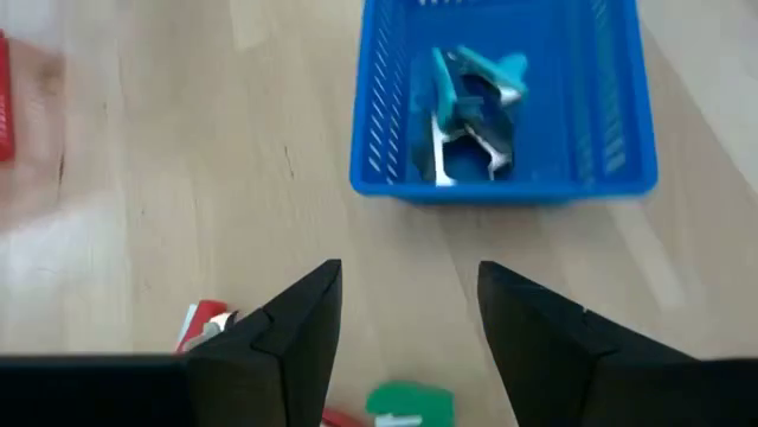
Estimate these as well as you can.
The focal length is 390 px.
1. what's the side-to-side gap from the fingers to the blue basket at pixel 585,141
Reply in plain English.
Roughly 3.5 inches right for the blue basket at pixel 585,141.
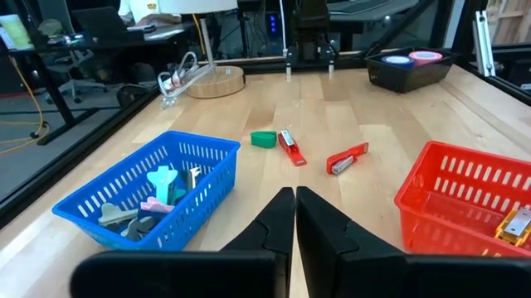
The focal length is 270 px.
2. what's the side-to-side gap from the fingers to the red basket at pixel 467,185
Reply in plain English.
Roughly 7.6 inches right for the red basket at pixel 467,185.
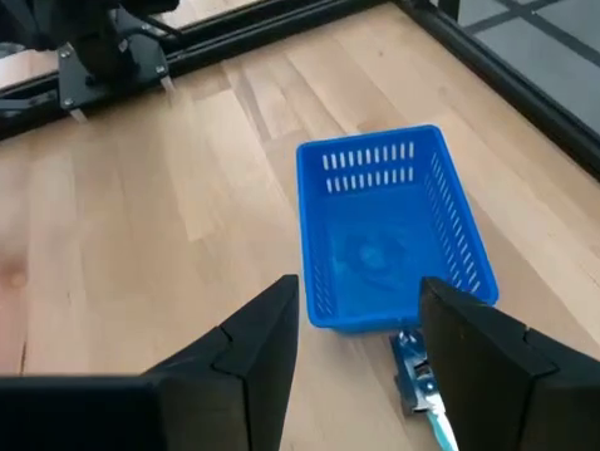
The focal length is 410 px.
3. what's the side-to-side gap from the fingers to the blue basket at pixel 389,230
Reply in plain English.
Roughly 1.7 inches right for the blue basket at pixel 389,230.
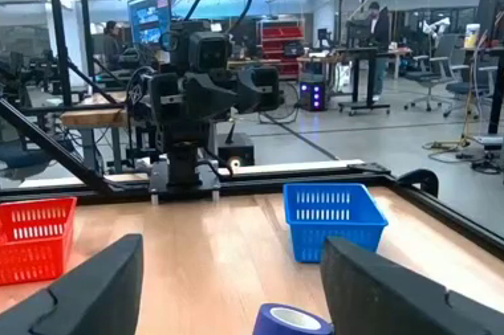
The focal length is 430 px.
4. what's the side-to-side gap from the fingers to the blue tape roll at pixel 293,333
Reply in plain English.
Roughly 2.6 inches right for the blue tape roll at pixel 293,333.
